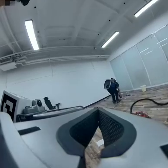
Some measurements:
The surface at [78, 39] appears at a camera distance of 11.5 feet.
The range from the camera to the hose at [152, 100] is 4.4 feet.
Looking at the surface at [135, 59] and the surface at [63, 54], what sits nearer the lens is the surface at [135, 59].
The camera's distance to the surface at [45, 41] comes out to 9.1 feet.
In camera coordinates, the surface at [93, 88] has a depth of 13.4 feet.
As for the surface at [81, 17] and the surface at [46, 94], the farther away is the surface at [46, 94].
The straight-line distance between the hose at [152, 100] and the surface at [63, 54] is 15.2 feet.
